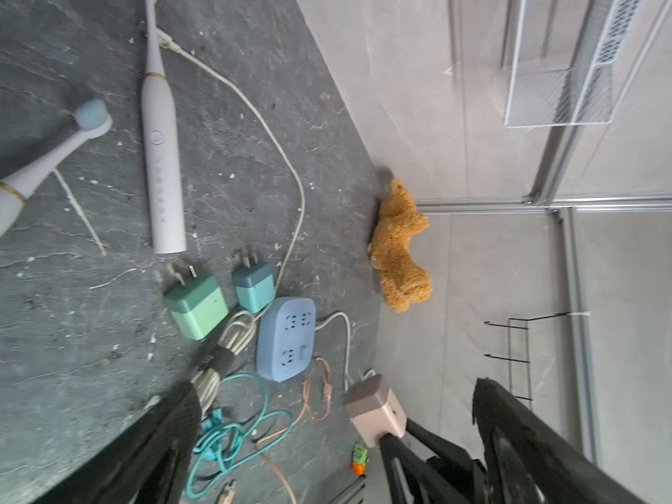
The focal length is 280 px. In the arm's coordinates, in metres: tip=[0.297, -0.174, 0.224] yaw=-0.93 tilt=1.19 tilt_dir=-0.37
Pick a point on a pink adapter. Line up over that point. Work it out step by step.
Pink adapter: pixel (374, 408)
Spot straight below the gripper: (50, 330)
Gap right in the image ≈ 0.146 m
Gap up in the image ≈ -0.077 m
Image right, in the arm's axes = (cos(yaw), sin(yaw)) = (cos(-0.93), sin(-0.93)) = (0.598, -0.802)
Image up, in the arm's axes = (-sin(yaw), cos(yaw)) = (0.802, 0.598)
Move = gap right × image right + gap up × image up = 0.146 × (0.598, -0.802) + (-0.077) × (0.802, 0.598) = (0.026, -0.163) m
Goal = tip + move = (0.297, -0.174) + (0.026, -0.163) = (0.323, -0.337) m
Length of the move = √(0.026² + (-0.163)²) = 0.165 m
Lined up before the move (within 0.02 m)? 0.165 ≥ 0.02, so no
